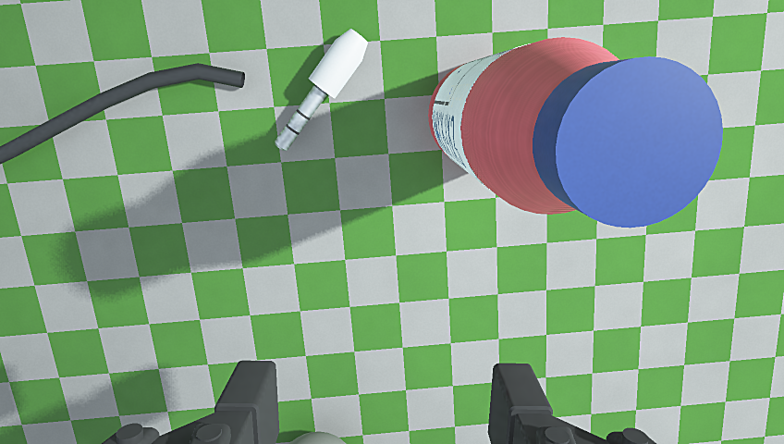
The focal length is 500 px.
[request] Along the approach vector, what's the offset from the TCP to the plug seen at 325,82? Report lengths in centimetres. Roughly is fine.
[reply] 10 cm ahead.
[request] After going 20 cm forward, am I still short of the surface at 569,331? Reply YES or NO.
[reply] NO
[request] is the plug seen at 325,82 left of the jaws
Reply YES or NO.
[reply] YES
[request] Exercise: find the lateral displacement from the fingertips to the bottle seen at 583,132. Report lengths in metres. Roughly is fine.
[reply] 0.04 m right, roughly.
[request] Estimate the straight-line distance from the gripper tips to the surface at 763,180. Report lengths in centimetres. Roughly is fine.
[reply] Looks like 21 cm.
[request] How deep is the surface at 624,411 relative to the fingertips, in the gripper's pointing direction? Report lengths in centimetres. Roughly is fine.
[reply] It's 11 cm.
